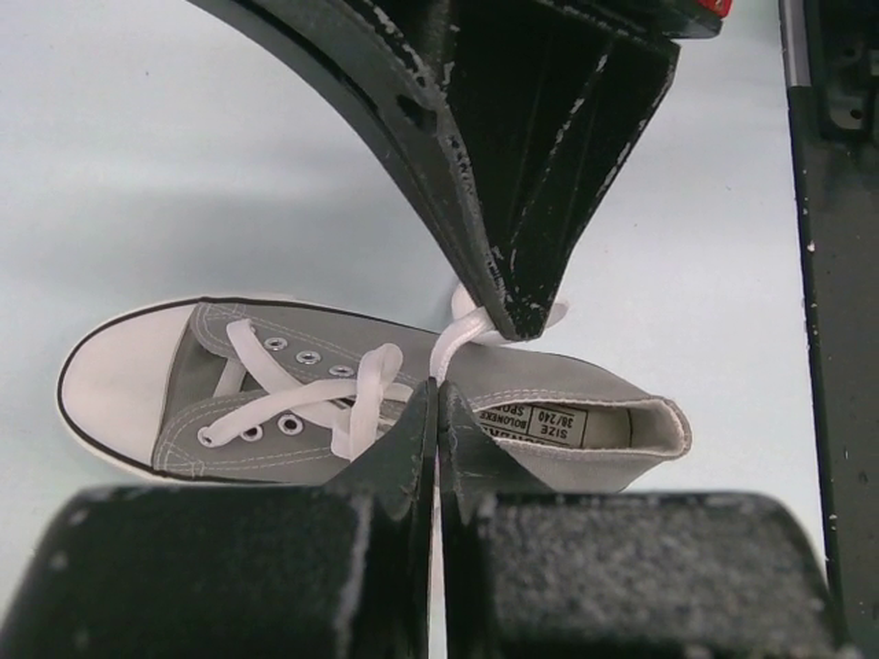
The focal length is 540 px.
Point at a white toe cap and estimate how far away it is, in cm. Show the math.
Position in the image: (114, 378)
Edge pixels: (99, 444), (135, 315)
Span in the image = √((135 − 99)² + (444 − 315)²) = 134 px
Physical span ≈ 5.5 cm
Depth = focal length × physical span / span in the image = 540 × 5.5 / 134 = 22.2 cm
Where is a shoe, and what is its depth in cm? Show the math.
Position in the image: (190, 390)
Edge pixels: (59, 379), (643, 391)
Span in the image = √((643 − 59)² + (391 − 379)²) = 584 px
Physical span ≈ 23.4 cm
Depth = focal length × physical span / span in the image = 540 × 23.4 / 584 = 21.6 cm
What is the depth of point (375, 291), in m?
0.274
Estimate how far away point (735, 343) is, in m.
0.266
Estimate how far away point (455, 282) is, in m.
0.275
